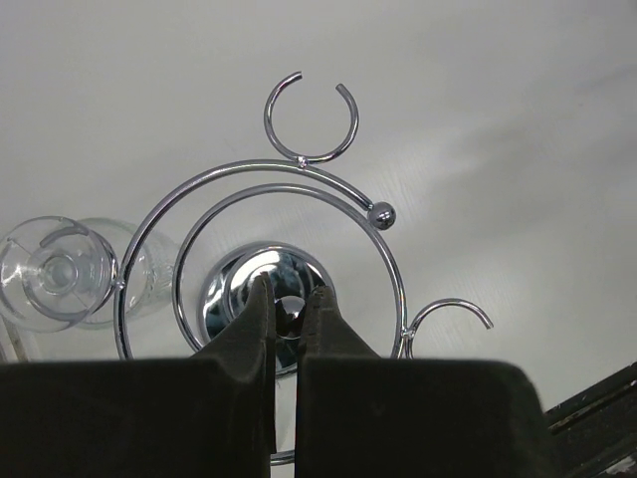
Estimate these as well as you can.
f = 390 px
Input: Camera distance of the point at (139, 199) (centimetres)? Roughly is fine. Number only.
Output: 42
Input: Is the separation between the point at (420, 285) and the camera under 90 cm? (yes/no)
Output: Yes.
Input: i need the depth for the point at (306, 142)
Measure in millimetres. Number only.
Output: 447
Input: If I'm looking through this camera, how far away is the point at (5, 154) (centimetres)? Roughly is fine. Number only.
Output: 40
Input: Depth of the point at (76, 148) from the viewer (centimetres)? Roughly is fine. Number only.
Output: 41
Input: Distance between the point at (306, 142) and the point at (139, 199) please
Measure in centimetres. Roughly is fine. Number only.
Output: 19
